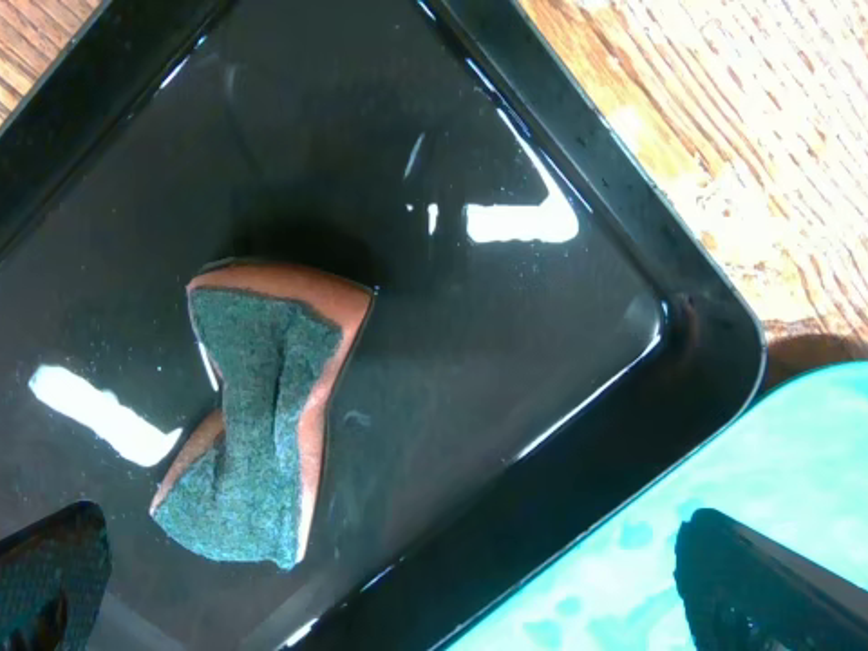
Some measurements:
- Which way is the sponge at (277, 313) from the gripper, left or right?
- Left
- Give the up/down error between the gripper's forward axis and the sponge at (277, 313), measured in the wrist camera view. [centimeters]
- Up: 0.5 centimeters
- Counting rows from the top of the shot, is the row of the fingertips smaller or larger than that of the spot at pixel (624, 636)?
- Smaller
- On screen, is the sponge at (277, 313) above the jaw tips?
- Yes
